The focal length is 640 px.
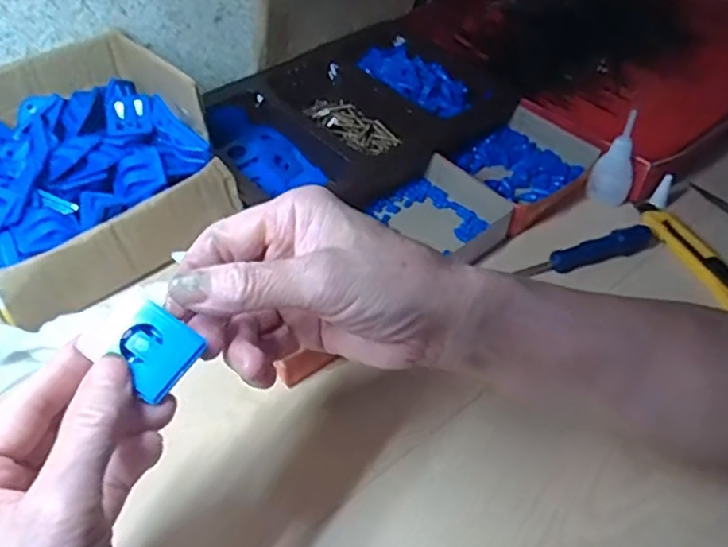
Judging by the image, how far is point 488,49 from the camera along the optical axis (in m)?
0.733

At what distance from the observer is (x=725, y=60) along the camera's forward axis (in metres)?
0.718

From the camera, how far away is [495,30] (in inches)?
29.18

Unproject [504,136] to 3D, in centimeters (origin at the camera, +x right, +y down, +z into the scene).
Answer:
(13.9, -13.6, 63.2)

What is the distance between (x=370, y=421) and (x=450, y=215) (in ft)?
0.740

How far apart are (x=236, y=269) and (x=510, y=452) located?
0.730 feet

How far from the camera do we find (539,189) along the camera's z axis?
580 mm

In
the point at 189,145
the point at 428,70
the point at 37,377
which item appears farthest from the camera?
the point at 428,70

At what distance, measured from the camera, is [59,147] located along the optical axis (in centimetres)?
48.2

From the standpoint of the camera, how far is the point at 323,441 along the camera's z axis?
405 millimetres

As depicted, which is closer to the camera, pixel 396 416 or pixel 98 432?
pixel 98 432

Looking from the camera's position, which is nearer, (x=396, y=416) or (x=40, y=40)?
(x=396, y=416)

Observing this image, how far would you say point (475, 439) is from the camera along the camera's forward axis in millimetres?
398

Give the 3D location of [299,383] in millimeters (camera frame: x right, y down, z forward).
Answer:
(-45, 76, 440)

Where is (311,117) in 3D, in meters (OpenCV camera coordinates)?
(-0.054, -0.159, 0.651)

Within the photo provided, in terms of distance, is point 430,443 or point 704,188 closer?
point 430,443

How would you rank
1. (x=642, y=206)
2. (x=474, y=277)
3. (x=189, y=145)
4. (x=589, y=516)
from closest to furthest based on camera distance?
1. (x=474, y=277)
2. (x=589, y=516)
3. (x=189, y=145)
4. (x=642, y=206)

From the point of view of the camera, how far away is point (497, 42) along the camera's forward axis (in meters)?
0.735

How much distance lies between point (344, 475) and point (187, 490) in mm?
103

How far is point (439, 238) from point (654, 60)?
372 millimetres

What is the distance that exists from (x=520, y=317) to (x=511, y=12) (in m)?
0.561

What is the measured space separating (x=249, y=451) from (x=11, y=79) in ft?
1.145

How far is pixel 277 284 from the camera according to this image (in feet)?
0.890
